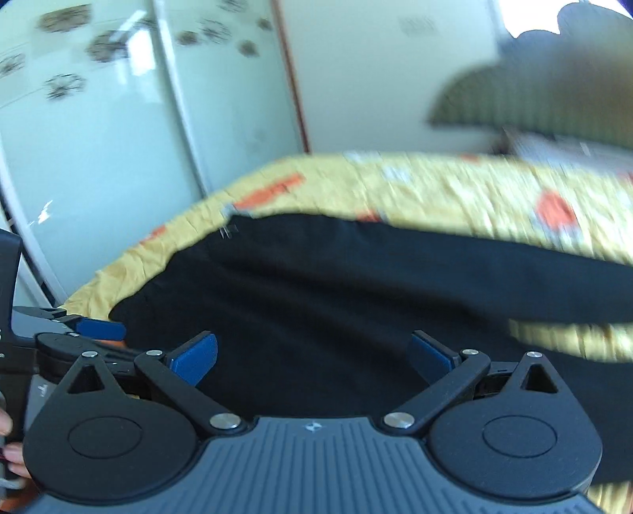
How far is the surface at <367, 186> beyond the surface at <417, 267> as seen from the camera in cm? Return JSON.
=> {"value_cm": 27.3}
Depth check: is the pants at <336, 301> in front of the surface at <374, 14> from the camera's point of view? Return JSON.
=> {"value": true}
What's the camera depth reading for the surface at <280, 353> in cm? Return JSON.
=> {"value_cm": 25.0}
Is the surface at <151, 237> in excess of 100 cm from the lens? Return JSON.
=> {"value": false}
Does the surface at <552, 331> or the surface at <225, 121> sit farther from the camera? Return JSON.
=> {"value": "surface at <225, 121>"}
